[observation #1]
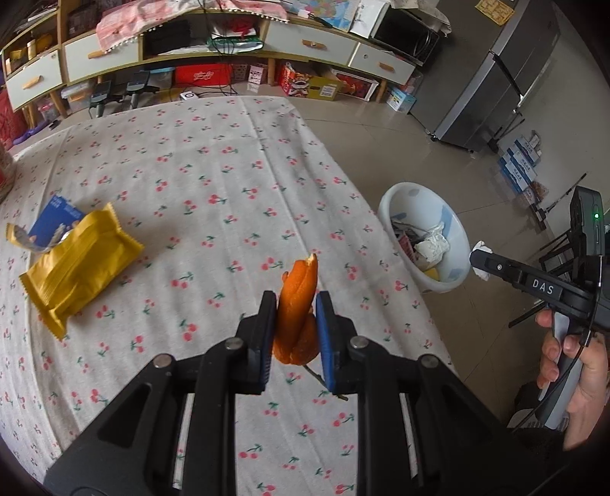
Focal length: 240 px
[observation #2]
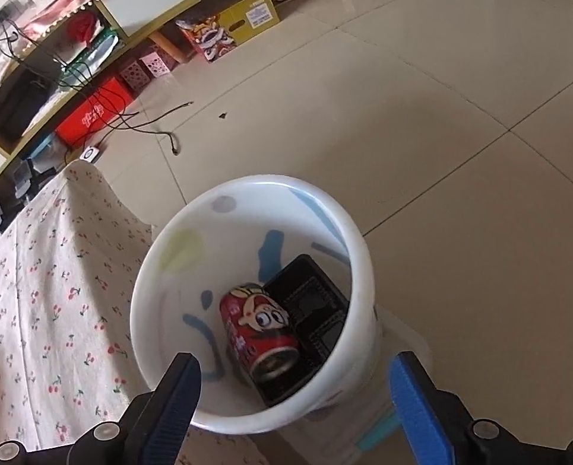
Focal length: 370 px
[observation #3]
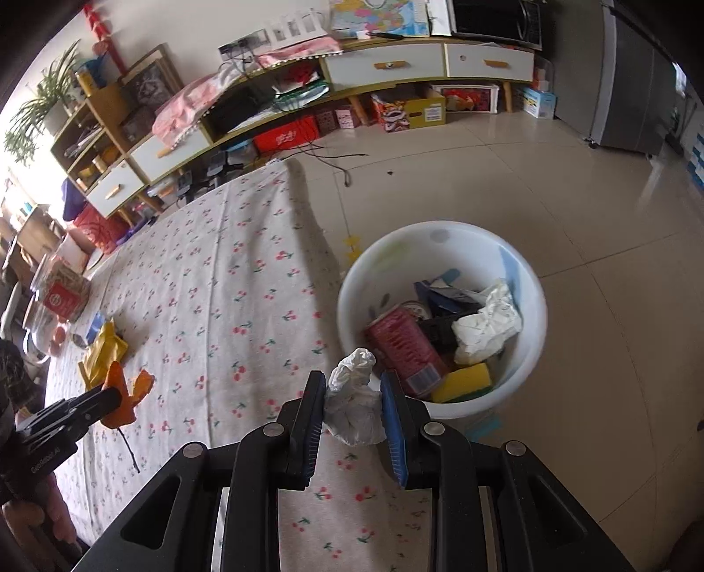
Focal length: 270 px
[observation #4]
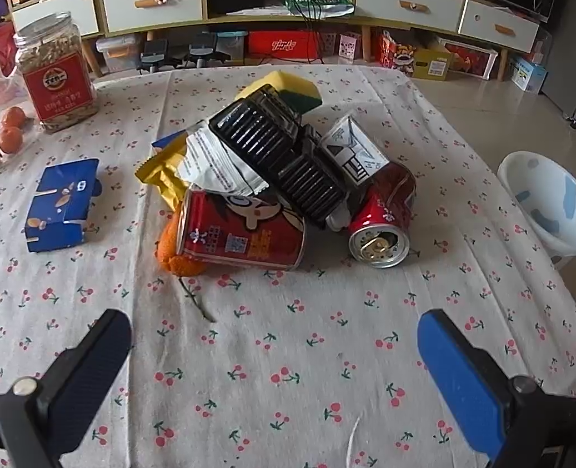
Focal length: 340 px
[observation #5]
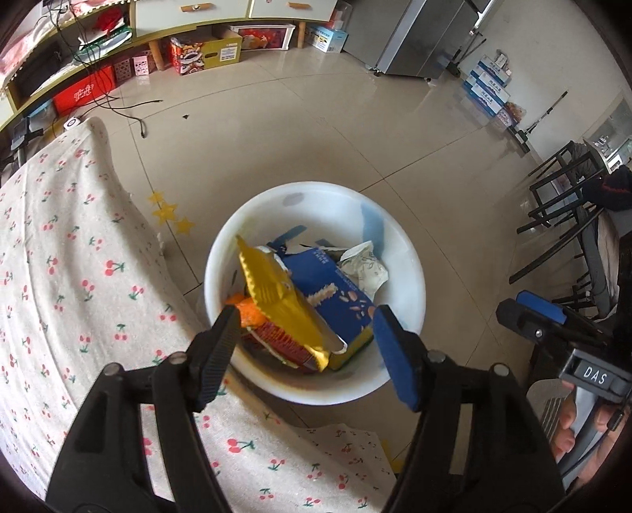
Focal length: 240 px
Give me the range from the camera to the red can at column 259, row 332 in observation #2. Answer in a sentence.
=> The distance between the lens and the red can at column 259, row 332 in observation #2 is 30.1 centimeters.
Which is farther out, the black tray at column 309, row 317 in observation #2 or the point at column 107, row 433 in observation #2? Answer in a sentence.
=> Comparing the point at column 107, row 433 in observation #2 and the black tray at column 309, row 317 in observation #2, the more distant object is the black tray at column 309, row 317 in observation #2.
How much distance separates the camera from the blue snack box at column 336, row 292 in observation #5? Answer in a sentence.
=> The camera's distance to the blue snack box at column 336, row 292 in observation #5 comes out to 20.7 centimeters.
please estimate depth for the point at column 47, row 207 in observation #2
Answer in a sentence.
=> By my estimate, the point at column 47, row 207 in observation #2 is 38.5 centimeters from the camera.
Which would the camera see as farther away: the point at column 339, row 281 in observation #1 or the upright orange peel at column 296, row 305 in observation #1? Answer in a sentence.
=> Of the pair the point at column 339, row 281 in observation #1 and the upright orange peel at column 296, row 305 in observation #1, the one farther out is the point at column 339, row 281 in observation #1.
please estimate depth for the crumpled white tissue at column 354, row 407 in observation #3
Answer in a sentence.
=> The distance between the lens and the crumpled white tissue at column 354, row 407 in observation #3 is 10.8 centimeters.
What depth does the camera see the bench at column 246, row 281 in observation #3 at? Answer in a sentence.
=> The camera is separated from the bench at column 246, row 281 in observation #3 by 26.4 centimeters.
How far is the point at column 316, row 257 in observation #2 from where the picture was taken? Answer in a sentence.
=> The distance between the lens and the point at column 316, row 257 in observation #2 is 36.3 centimeters.
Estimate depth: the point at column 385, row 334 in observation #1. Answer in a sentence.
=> The estimated depth of the point at column 385, row 334 in observation #1 from the camera is 19.8 centimeters.
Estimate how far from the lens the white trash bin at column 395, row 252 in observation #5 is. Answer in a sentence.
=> Relative to the camera, the white trash bin at column 395, row 252 in observation #5 sits at a depth of 22.9 centimeters.
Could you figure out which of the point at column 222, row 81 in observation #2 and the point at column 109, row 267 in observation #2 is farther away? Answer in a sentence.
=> Depth comparison of the point at column 222, row 81 in observation #2 and the point at column 109, row 267 in observation #2: the farther is the point at column 222, row 81 in observation #2.
